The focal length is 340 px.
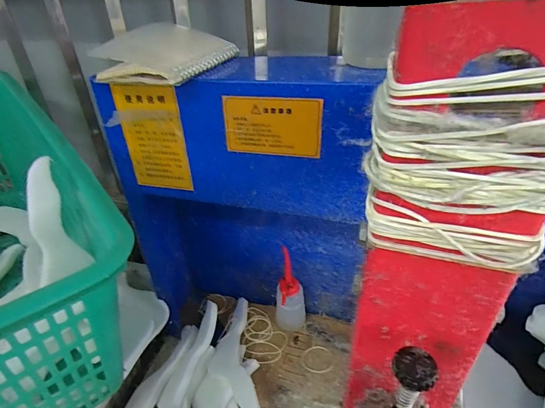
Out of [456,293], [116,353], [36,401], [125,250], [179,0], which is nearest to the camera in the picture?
[456,293]

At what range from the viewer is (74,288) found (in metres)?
0.238

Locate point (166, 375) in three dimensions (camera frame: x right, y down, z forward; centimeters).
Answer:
(-16.6, 26.7, 52.1)

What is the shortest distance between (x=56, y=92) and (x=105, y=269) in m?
0.531

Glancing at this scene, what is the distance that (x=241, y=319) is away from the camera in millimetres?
603

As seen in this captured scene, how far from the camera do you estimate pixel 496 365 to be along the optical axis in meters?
0.456

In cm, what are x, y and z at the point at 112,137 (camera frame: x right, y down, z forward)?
(-19.3, -8.0, 39.7)

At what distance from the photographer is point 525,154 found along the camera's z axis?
11.7 cm

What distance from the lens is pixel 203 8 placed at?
0.526 metres

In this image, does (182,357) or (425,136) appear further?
(182,357)

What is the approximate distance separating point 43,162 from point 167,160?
12.9 cm

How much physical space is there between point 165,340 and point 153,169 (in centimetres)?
34.8

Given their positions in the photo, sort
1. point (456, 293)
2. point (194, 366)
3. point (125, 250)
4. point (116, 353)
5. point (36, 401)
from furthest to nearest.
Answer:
point (194, 366), point (116, 353), point (36, 401), point (125, 250), point (456, 293)

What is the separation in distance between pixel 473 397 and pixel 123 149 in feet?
1.752

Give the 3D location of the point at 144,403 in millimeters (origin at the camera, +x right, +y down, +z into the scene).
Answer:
(-187, 290, 484)

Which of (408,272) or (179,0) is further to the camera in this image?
(179,0)

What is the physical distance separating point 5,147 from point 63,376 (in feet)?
1.724

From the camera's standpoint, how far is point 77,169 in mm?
346

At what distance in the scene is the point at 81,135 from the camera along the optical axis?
701mm

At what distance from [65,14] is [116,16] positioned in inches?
3.70

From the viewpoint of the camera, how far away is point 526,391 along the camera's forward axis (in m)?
0.427

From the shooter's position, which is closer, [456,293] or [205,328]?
[456,293]

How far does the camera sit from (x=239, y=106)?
0.341 metres
